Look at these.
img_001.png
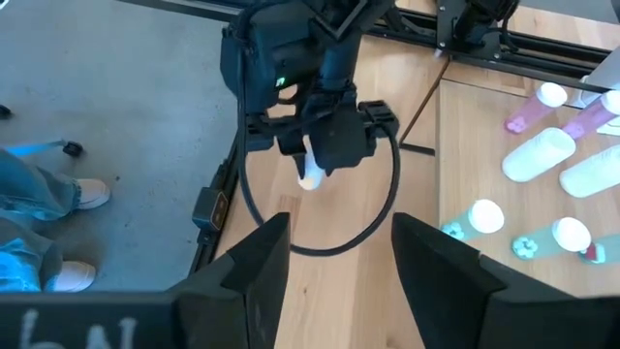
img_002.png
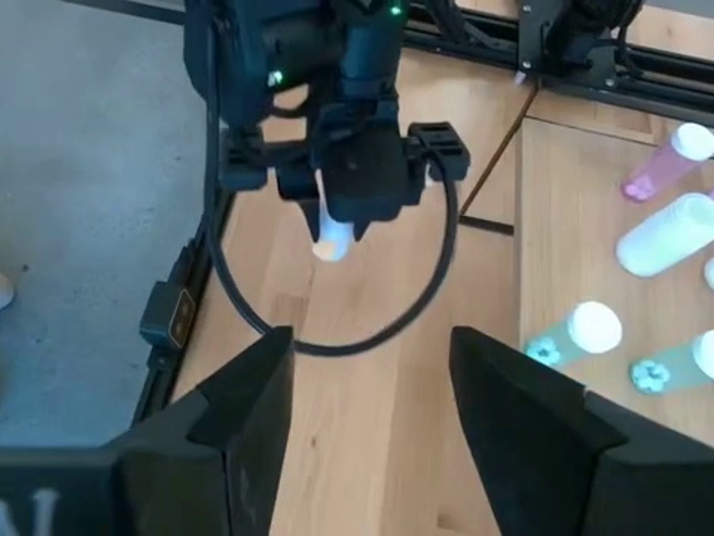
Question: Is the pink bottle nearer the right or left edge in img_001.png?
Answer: Right

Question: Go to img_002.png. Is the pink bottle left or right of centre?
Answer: Right

